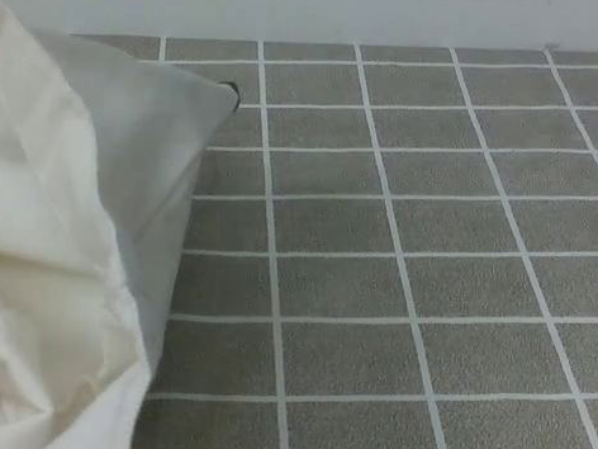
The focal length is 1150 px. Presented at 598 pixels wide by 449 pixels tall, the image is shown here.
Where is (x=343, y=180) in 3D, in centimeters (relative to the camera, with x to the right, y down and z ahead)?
(1.9, -1.9, 49.5)

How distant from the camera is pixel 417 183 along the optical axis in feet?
1.63

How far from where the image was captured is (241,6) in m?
0.59

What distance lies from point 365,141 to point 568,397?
0.18m

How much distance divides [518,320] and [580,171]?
0.12 meters

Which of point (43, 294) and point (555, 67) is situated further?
point (555, 67)

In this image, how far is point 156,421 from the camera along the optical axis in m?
0.36

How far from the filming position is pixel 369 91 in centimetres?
56.5

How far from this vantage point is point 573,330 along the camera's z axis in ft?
1.38

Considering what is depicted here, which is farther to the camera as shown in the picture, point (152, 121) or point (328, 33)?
point (328, 33)

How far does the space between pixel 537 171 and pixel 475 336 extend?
0.421 feet

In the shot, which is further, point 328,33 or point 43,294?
point 328,33

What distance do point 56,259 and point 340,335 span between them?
0.12m

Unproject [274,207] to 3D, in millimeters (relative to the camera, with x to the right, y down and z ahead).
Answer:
(-10, -7, 472)

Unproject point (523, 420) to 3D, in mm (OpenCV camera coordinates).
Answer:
(74, 64, 377)

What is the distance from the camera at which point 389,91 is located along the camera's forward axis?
0.57 meters

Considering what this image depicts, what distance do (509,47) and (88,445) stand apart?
41.6 cm

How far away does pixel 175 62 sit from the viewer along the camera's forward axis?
57.8cm

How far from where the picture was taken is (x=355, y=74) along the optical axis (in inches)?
22.93

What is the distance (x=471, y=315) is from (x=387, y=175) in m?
0.10

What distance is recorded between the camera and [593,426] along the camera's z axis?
37.7 centimetres
